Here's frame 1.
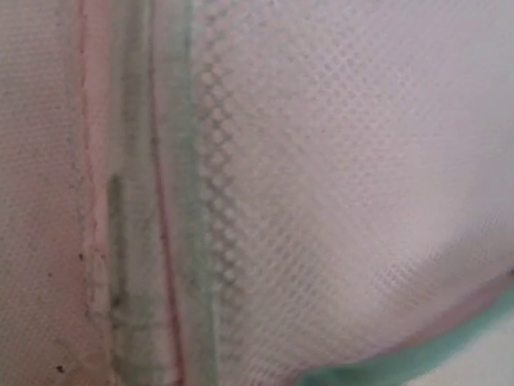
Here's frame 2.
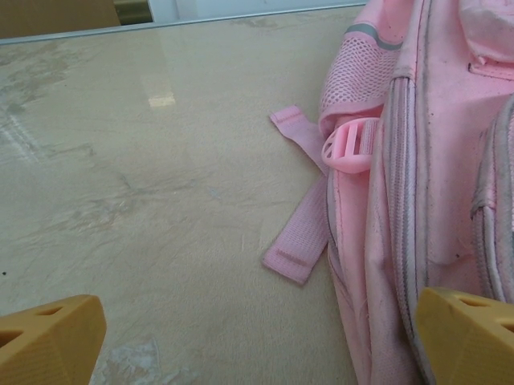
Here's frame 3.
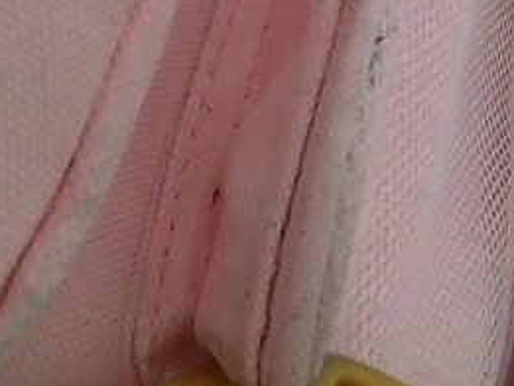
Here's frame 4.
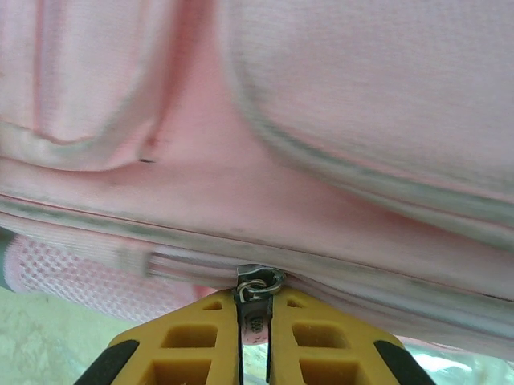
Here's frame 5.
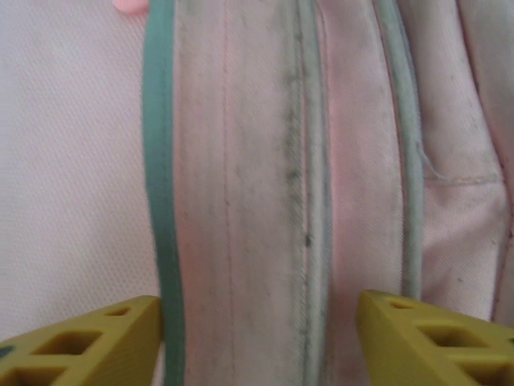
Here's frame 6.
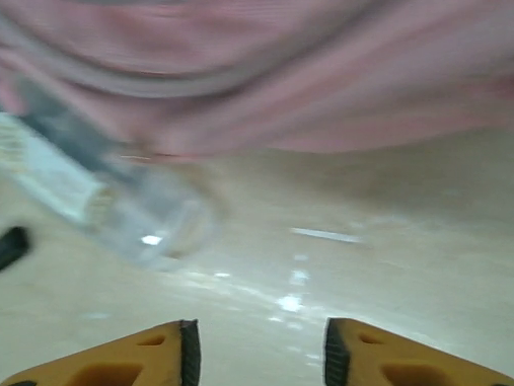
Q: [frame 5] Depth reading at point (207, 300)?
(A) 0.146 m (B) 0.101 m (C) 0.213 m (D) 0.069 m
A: (B)
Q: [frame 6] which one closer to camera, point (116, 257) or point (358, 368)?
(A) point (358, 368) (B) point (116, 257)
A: (A)
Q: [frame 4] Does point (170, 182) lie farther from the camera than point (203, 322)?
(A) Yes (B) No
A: (A)
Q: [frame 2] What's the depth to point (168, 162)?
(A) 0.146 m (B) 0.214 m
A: (B)
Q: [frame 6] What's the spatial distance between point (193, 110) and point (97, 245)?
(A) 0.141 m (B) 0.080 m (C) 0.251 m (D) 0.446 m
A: (B)
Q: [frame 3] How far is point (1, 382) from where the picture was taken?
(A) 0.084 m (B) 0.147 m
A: (A)
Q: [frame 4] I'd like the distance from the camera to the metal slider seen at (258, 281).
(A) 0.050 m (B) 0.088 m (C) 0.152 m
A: (B)
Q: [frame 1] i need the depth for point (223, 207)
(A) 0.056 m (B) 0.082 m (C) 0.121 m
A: (B)
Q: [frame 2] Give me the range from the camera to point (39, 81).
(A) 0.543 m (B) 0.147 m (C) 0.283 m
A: (C)
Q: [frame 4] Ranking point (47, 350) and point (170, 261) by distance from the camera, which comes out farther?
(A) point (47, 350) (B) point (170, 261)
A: (A)
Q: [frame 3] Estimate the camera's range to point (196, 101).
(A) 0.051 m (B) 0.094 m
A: (B)
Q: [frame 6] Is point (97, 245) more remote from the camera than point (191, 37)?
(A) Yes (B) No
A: (A)
